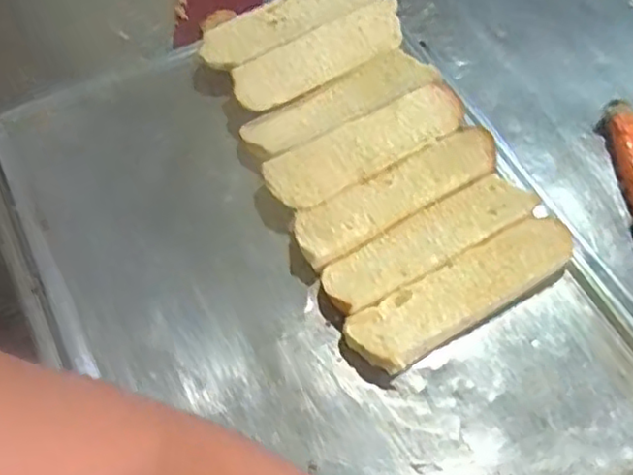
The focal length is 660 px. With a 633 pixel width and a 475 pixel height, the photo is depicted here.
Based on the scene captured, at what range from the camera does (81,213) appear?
480 millimetres

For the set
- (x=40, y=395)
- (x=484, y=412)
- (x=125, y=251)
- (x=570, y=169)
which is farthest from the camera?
(x=570, y=169)

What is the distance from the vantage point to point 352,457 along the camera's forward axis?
1.291 ft

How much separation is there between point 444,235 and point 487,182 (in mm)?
54

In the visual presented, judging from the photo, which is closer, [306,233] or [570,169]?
[306,233]

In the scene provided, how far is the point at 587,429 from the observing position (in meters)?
0.41

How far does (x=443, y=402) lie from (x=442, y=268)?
86mm

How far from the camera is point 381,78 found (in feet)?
1.70

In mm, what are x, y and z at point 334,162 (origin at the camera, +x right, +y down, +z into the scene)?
(13, -53, 471)

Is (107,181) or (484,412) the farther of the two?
(107,181)

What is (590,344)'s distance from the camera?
0.43 meters

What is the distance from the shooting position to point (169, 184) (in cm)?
49.1

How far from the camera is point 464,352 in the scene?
1.416 ft

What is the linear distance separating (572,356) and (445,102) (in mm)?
199

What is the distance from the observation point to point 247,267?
1.505ft

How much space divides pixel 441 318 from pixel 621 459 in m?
0.13

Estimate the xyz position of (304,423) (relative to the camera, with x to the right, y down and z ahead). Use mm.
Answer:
(-7, 111, 399)

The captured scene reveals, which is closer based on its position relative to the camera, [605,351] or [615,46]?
[605,351]

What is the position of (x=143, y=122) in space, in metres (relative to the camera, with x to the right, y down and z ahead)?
(-0.135, -0.090, 0.514)

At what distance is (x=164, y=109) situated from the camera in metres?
0.52

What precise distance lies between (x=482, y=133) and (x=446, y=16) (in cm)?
19.9

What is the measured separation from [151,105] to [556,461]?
0.38 m

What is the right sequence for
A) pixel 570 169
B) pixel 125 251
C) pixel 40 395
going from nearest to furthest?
pixel 40 395 → pixel 125 251 → pixel 570 169
